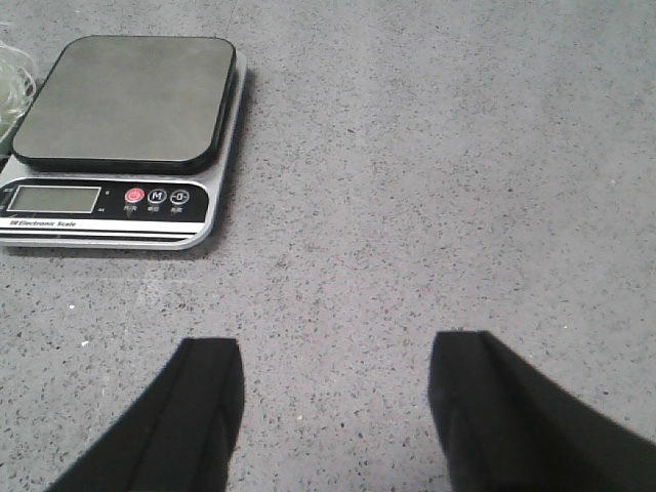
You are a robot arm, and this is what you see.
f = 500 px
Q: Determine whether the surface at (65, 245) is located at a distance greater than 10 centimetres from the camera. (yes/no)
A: Yes.
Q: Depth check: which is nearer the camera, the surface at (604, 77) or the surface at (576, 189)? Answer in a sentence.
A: Measured from the camera, the closer of the surface at (604, 77) and the surface at (576, 189) is the surface at (576, 189).
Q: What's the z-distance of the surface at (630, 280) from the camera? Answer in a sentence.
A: Looking through the camera, the surface at (630, 280) is about 31.4 centimetres away.
